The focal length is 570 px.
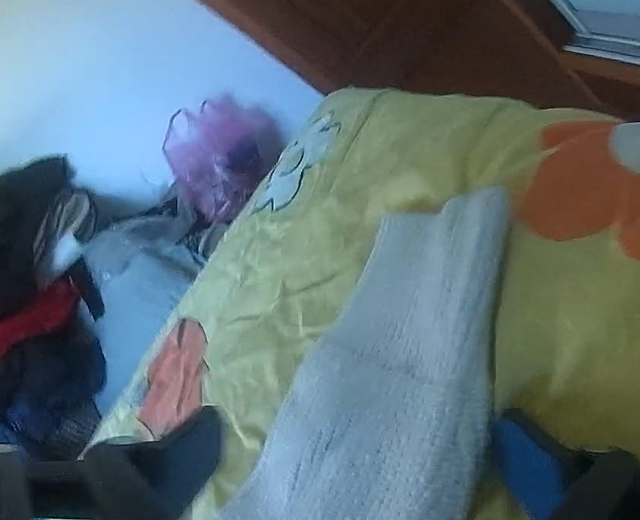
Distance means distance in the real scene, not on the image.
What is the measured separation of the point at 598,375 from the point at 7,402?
1.618m

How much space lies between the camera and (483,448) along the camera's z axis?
14.6cm

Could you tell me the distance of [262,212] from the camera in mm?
445

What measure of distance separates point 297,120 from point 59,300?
1032mm

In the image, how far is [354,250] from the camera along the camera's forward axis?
270mm

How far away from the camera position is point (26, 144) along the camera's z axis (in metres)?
1.864

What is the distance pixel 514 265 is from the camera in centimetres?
17.8

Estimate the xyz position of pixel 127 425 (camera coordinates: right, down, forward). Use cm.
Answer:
(-17.1, 14.4, 46.7)

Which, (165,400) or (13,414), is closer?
(165,400)

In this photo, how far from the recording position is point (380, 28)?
1.930 m

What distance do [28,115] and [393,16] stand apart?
1.366 meters

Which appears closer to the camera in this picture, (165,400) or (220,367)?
(220,367)

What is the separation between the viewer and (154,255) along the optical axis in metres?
1.637

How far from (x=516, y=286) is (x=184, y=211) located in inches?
66.98

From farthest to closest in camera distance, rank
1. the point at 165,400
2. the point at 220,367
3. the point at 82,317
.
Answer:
the point at 82,317 > the point at 165,400 > the point at 220,367

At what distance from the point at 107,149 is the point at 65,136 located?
16.6 centimetres

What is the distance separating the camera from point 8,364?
4.645ft

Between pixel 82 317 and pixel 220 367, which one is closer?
pixel 220 367

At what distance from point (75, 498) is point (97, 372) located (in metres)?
1.619

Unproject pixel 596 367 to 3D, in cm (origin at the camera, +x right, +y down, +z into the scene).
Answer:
(6.8, 2.6, 12.7)

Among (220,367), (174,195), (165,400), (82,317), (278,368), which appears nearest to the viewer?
(278,368)

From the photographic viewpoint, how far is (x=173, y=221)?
1720 millimetres

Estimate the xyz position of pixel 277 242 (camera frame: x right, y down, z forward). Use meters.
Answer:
(-0.027, -0.011, 0.363)
